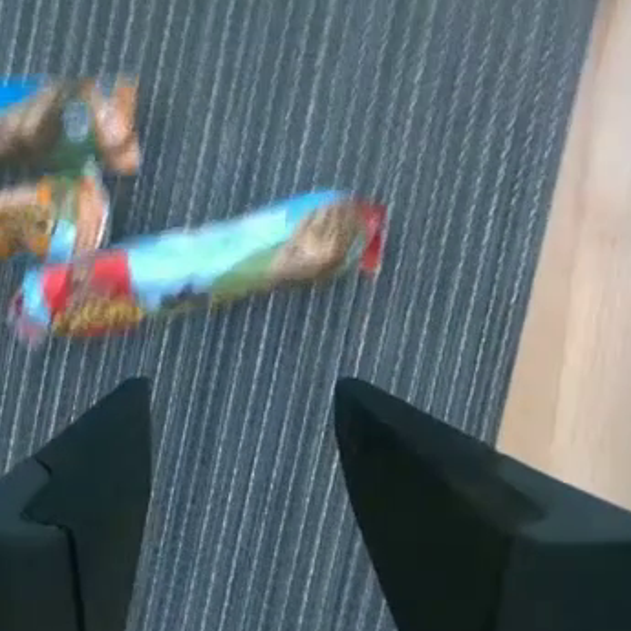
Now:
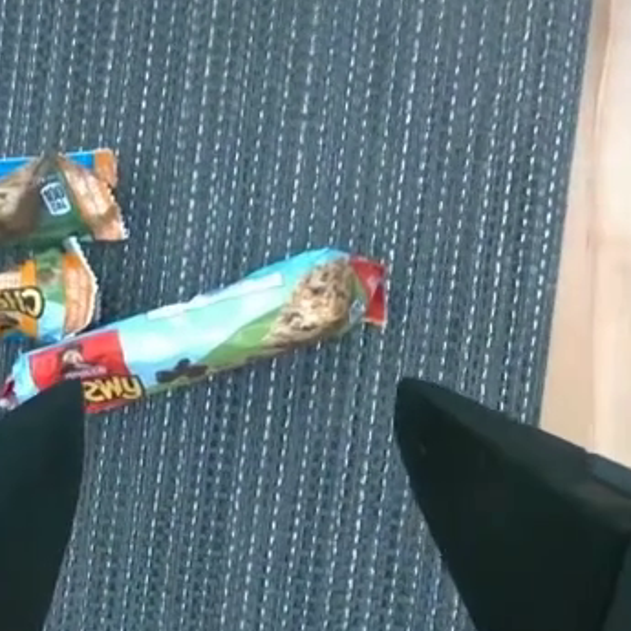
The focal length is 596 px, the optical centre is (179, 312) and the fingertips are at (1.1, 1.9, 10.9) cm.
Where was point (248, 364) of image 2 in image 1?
[247, 298]
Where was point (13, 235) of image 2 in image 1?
[30, 154]
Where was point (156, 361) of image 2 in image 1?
[161, 285]
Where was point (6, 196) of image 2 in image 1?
[26, 118]
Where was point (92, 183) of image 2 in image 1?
[111, 113]
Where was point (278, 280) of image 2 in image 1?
[283, 217]
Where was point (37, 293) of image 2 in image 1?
[50, 213]
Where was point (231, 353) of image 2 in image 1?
[233, 283]
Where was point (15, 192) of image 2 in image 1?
[36, 115]
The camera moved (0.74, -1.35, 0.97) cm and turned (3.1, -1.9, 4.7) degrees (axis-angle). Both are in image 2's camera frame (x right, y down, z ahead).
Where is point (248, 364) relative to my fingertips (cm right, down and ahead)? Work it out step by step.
Match in image 1: (247, 298)
Lens distortion: small
Without the rotation = (247, 298) rotated by (-3.1, 1.9, -4.7) degrees = (267, 324)
Parallax in y = 324 - 364 = -40 px
Pixels from centre = 324 - 312 = 12 px
Depth = (focal length * move down - pixels from centre * move ahead) / parallax = (596 * (-1.35) - 12 * 0.97) / (-40) = (-804.6 - 11.64) / (-40) = -816.24 / (-40) = 20.4 cm
Right of the camera = (x - centre x) * depth / focal length = (248 - 179) * 20.4 / 596 = 2.4 cm
Down from the camera = (y - centre y) * depth / focal length = (364 - 312) * 20.4 / 596 = 1.8 cm
Offset = (right, down, depth) - fingertips = (2.4, 1.8, 20.4) - (1.1, 1.9, 10.9) = (1.3, -0.1, 9.5) cm
Between the fingers? no
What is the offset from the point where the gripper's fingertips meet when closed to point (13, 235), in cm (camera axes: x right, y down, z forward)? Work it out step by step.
Match in image 1: (30, 154)
Lens distortion: small
Without the rotation = (30, 154) rotated by (-3.1, 1.9, -4.7) degrees = (42, 201)
Parallax in y = 201 - 235 = -34 px
Pixels from centre = 201 - 312 = -111 px
Depth = (focal length * move down - pixels from centre * move ahead) / parallax = (596 * (-1.35) - (-111) * 0.97) / (-34) = (-804.6 - (-107.67)) / (-34) = -696.93 / (-34) = 20.5 cm
Right of the camera = (x - centre x) * depth / focal length = (13 - 179) * 20.5 / 596 = -5.7 cm
Down from the camera = (y - centre y) * depth / focal length = (235 - 312) * 20.5 / 596 = -2.6 cm
Offset = (right, down, depth) - fingertips = (-5.7, -2.6, 20.5) - (1.1, 1.9, 10.9) = (-6.8, -4.5, 9.6) cm
Between the fingers? no
